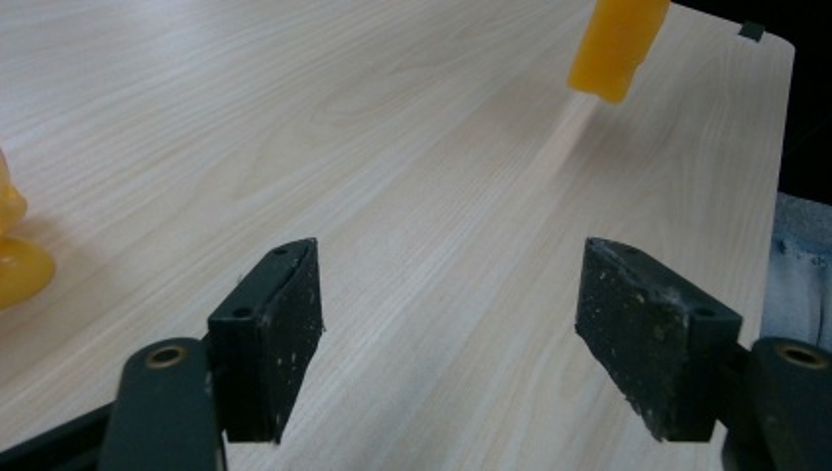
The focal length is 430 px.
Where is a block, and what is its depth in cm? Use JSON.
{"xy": [617, 46], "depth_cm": 20.0}
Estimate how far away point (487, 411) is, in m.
0.161
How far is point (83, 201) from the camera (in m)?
0.201
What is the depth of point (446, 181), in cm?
24.3
